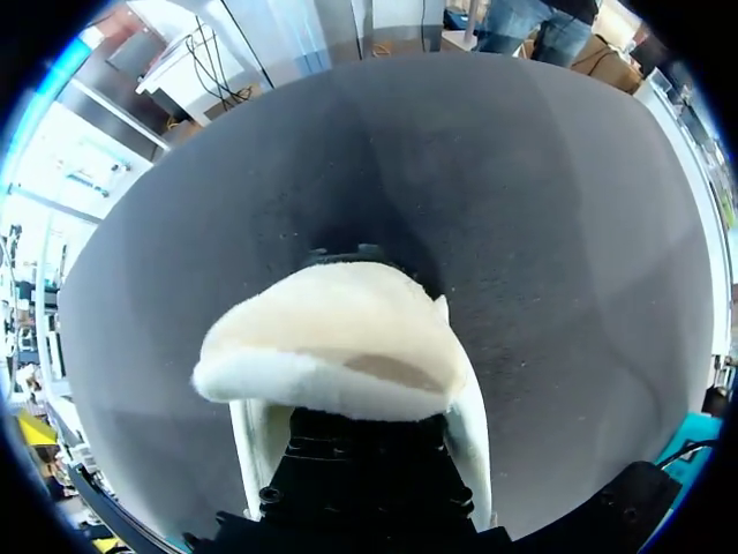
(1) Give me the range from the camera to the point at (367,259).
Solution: 150mm
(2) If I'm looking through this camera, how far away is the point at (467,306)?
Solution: 140mm
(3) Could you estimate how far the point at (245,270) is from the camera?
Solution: 159mm
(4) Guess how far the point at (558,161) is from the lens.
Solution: 142mm
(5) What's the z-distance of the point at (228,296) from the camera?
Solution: 159mm
